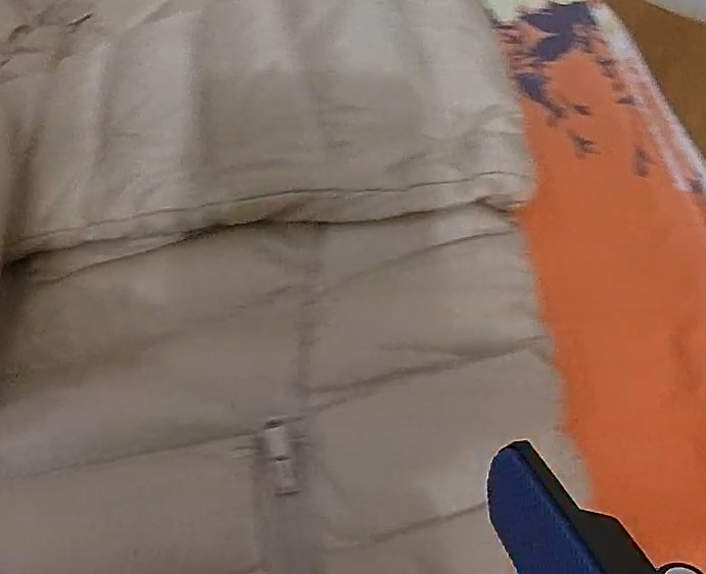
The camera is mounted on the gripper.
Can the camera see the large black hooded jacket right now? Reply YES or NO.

NO.

Give a pixel on any cloth, and its distance along the optical axis in inches.

(654, 348), 8.2 inches

Distance from camera to pixel (129, 247): does it exceed 6 inches? Reply YES or NO.

YES.

